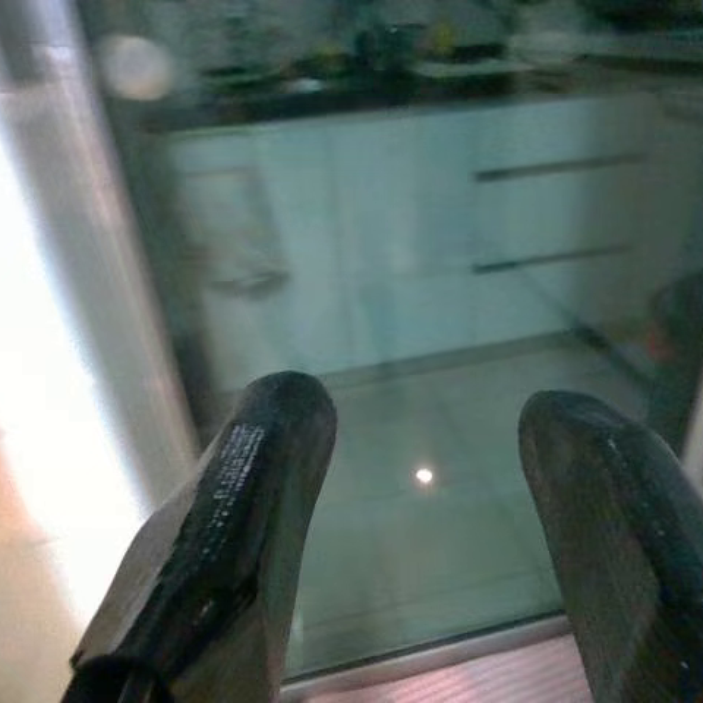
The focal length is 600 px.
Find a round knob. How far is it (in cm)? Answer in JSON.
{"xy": [134, 66], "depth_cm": 44.5}
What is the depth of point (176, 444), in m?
0.546
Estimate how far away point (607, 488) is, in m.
0.069
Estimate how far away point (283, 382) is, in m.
0.090
